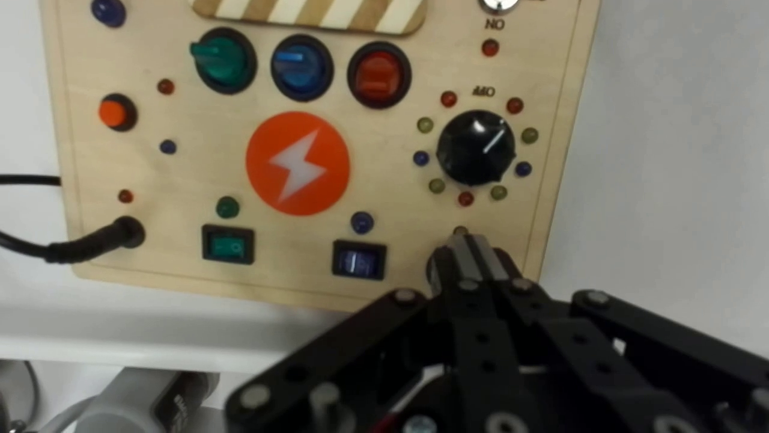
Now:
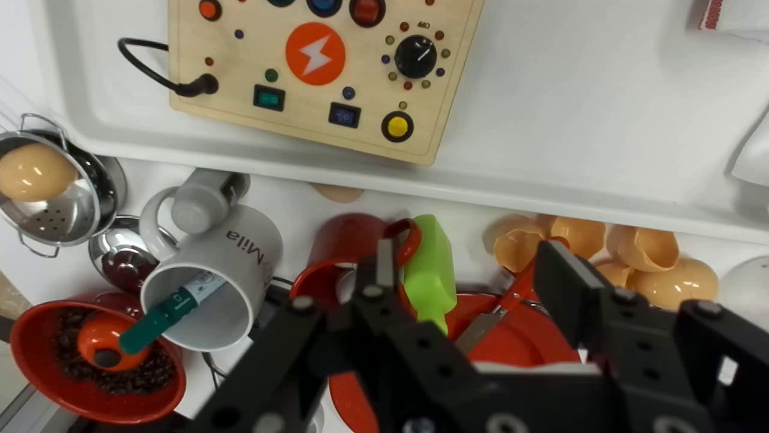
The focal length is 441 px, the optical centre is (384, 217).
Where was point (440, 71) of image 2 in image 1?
[522, 167]
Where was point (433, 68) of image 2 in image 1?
[510, 163]
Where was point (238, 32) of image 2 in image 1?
[166, 144]
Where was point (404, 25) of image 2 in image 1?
[447, 97]
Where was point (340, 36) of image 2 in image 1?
[336, 129]
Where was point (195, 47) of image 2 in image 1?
[102, 177]
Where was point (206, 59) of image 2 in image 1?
[121, 193]
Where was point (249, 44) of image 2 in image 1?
[186, 162]
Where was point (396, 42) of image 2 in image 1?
[436, 128]
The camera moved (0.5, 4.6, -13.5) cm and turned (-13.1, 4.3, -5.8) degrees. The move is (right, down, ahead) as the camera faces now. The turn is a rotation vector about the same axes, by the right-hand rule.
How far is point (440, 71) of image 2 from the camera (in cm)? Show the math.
Same point in image 1: (522, 167)
Lens distortion: small
Without the rotation = (522, 167) rotated by (13.1, -4.3, 5.8) degrees = (502, 76)
Disparity in x = 502 - 440 = 62 px
Pixels from centre = 502 - 384 = 118 px
Depth = (focal length * move right - pixels from centre * move ahead) / disparity = (441 * 0.5 - 118 * (-13.5)) / 62 = (220.5 - (-1593)) / 62 = 1813.5 / 62 = 29.2 cm
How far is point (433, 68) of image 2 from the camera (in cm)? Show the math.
Same point in image 1: (510, 163)
Lens distortion: small
Without the rotation = (510, 163) rotated by (13.1, -4.3, 5.8) degrees = (491, 70)
Disparity in x = 491 - 433 = 58 px
Pixels from centre = 491 - 384 = 107 px
Depth = (focal length * move right - pixels from centre * move ahead) / disparity = (441 * 0.5 - 107 * (-13.5)) / 58 = (220.5 - (-1444.5)) / 58 = 1665 / 58 = 28.7 cm
